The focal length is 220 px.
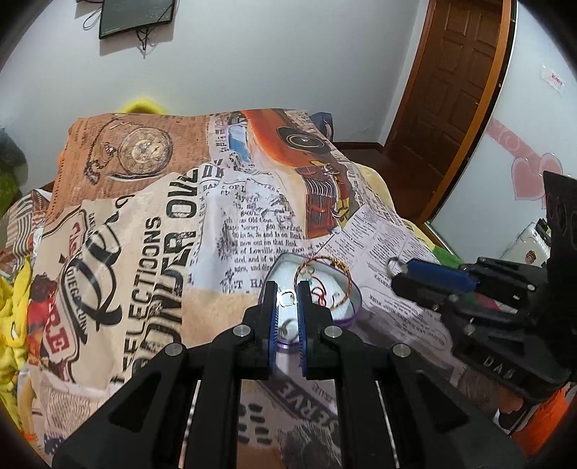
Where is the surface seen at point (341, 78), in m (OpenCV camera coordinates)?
(0.384, -1.139, 1.325)

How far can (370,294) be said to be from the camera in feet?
0.790

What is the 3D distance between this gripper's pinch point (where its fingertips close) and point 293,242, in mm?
156

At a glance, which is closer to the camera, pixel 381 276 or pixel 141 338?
pixel 141 338

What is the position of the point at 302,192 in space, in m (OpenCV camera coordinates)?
(0.020, -0.062, 0.336)

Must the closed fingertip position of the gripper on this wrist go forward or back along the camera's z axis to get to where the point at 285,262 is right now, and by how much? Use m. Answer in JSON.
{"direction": "forward", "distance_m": 0.099}

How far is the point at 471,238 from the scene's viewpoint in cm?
90.7

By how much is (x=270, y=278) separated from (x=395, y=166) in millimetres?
2089

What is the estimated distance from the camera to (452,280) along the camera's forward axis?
120mm

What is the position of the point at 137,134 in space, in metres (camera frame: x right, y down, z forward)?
(-0.341, -0.220, 0.376)

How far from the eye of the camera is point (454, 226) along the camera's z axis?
100.1 centimetres

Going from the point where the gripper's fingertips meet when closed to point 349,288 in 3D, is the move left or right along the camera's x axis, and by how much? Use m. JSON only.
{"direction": "right", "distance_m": 0.060}

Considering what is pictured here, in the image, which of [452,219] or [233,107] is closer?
[452,219]

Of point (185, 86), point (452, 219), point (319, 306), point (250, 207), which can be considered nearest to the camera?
point (319, 306)

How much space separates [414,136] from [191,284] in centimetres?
207.9

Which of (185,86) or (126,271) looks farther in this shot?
(185,86)

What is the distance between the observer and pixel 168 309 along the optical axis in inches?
6.62

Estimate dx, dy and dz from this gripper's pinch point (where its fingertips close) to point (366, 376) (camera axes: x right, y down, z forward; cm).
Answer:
(2.4, 0.9, -7.6)

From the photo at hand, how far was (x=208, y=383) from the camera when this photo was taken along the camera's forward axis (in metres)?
0.051

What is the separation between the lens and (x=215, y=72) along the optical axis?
95.3 cm

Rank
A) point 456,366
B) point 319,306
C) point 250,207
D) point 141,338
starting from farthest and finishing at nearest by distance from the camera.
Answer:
point 250,207, point 456,366, point 141,338, point 319,306

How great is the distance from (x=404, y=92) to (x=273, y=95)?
1.253 m

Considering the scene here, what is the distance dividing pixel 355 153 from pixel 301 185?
70.89 inches

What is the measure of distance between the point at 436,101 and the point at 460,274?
1.953 meters

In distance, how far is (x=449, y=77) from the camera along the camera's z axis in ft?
3.530

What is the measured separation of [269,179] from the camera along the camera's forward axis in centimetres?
33.3

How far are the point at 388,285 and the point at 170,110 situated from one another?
1.323 metres
